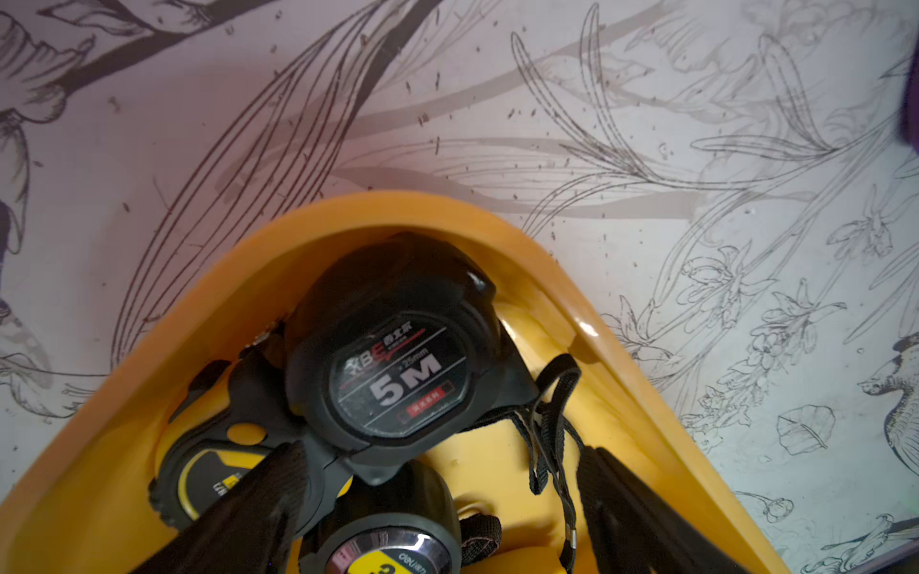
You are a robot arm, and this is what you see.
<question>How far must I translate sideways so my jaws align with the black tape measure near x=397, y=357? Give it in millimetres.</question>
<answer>left by 14mm</answer>
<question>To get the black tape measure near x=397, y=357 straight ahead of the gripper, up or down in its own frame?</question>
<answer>up</answer>
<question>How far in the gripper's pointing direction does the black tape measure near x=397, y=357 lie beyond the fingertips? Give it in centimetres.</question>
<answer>1.0cm</answer>
